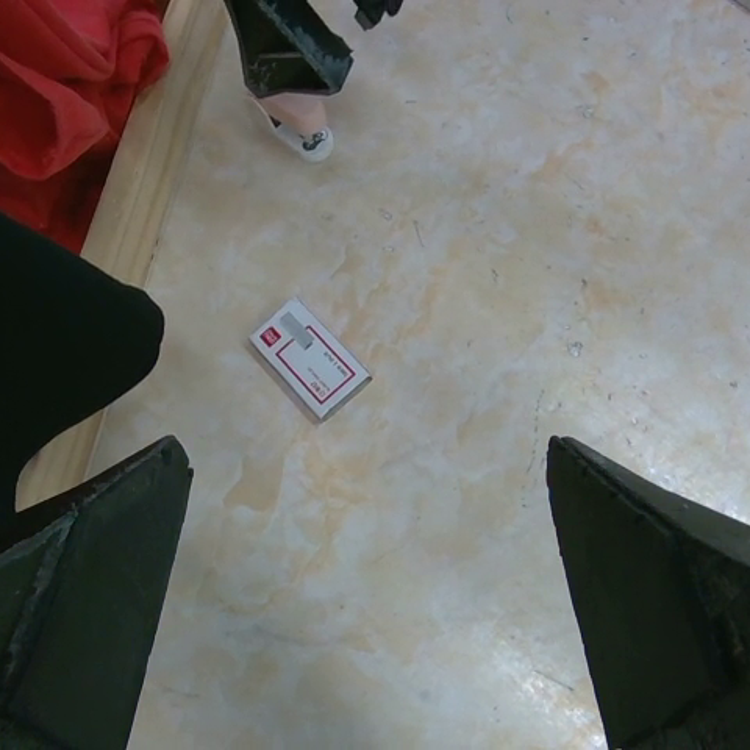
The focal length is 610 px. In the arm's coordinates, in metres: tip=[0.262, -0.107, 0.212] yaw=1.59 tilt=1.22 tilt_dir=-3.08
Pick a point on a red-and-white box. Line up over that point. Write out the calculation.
Red-and-white box: at (296, 344)
Going straight down, the gripper lands at: (419, 533)
Offset right in the image ≈ -0.068 m
Offset up in the image ≈ 0.107 m
Image right, in the arm's axes = (cos(yaw), sin(yaw)) = (cos(1.59), sin(1.59)) = (-0.019, 1.000)
Image up, in the arm's axes = (-sin(yaw), cos(yaw)) = (-1.000, -0.019)
Move = offset right × image right + offset up × image up = -0.068 × (-0.019, 1.000) + 0.107 × (-1.000, -0.019) = (-0.106, -0.070) m
Target = tip + move = (0.262, -0.107) + (-0.106, -0.070) = (0.156, -0.177) m
Distance to move = √((-0.106)² + (-0.070)²) = 0.127 m
Lined up before the move (within 0.02 m)? 0.127 ≥ 0.02, so no
